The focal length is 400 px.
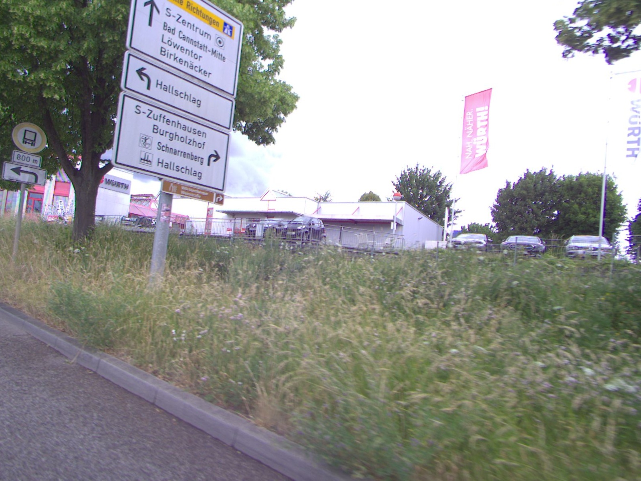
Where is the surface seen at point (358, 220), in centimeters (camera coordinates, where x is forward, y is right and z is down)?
(4265, 404, -205)

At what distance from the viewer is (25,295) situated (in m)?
5.65

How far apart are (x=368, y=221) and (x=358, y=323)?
1482 inches

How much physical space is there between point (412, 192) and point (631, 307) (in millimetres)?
52310

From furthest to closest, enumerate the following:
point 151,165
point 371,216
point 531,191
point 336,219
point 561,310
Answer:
point 531,191 → point 336,219 → point 371,216 → point 151,165 → point 561,310

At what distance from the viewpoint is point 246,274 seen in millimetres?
6652

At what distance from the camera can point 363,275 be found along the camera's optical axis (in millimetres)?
7665

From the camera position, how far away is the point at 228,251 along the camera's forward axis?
9188 millimetres

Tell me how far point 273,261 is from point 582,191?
50960mm

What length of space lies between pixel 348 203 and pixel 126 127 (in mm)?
39373

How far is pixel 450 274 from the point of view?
7.24 meters

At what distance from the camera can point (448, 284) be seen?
22.0ft

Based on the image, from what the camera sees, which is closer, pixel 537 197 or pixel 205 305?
pixel 205 305

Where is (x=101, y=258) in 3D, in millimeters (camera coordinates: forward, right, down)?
(8766, -5000, 392)

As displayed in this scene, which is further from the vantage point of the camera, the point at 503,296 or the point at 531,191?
the point at 531,191

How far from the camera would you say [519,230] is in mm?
50098

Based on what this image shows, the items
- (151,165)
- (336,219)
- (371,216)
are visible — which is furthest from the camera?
(336,219)

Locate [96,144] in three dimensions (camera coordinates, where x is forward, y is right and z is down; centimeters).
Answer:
(1004, -582, -239)

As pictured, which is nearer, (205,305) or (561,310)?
(561,310)

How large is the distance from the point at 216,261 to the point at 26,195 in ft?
122

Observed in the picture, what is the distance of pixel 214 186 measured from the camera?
6.99 metres

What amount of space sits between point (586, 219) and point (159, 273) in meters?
52.6

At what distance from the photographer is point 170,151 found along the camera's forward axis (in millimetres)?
6401
